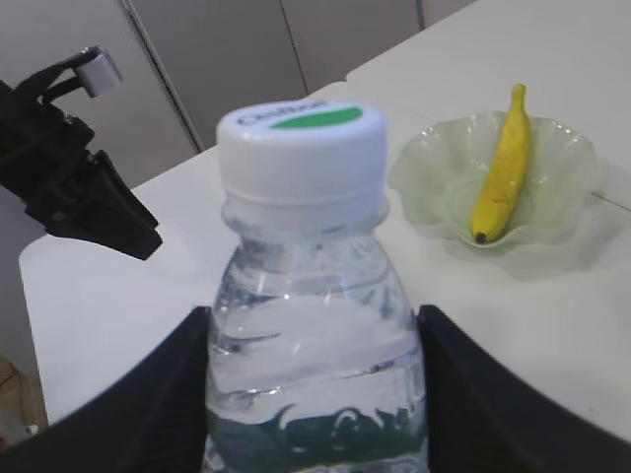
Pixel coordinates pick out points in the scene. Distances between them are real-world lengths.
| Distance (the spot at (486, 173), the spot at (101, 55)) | 0.457 metres. |
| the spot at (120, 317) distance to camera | 0.604 metres. |
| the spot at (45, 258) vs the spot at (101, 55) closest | The spot at (101, 55). |
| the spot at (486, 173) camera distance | 0.618 metres. |
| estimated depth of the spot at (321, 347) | 0.093 metres. |
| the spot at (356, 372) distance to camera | 0.092 metres. |
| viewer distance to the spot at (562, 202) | 0.526 metres. |
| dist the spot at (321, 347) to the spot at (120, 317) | 0.576 metres. |
